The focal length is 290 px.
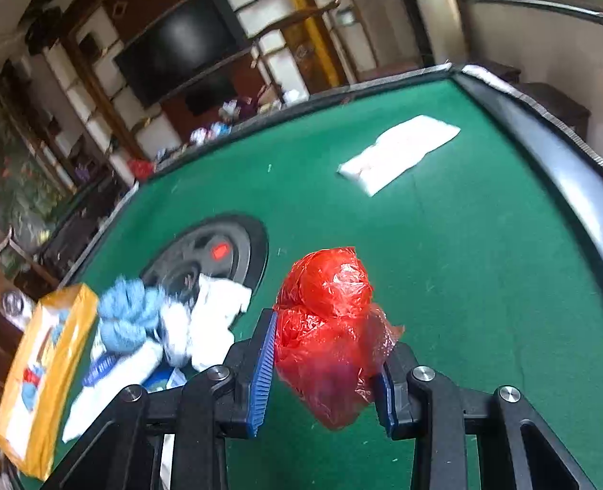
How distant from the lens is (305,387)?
0.091 m

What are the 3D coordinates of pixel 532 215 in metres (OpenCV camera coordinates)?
(0.178, -0.024, 0.177)

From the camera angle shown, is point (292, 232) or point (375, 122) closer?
point (292, 232)

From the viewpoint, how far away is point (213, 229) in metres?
0.357

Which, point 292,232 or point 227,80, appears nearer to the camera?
point 292,232

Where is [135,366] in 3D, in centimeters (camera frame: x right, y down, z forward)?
(-11.7, 8.4, 17.0)

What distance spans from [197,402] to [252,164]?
1.413 feet

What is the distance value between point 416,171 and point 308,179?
12.9 centimetres

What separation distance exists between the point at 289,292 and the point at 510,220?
0.182 meters

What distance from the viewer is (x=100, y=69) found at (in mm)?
2005

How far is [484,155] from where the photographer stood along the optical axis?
9.68 inches

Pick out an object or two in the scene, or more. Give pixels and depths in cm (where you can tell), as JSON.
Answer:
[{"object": "crumpled red plastic bag", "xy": [330, 334], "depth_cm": 9.3}, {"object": "white packet", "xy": [398, 151], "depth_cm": 30.5}, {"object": "yellow-rimmed tray", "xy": [43, 366]}, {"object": "black disc", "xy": [213, 257], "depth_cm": 31.4}]

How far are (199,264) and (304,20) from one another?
116.7 cm

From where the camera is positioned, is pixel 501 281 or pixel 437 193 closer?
pixel 501 281

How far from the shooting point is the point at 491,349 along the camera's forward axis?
134mm

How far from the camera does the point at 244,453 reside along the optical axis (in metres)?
0.149

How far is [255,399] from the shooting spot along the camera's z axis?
7.1 centimetres

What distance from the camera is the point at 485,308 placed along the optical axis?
152 mm
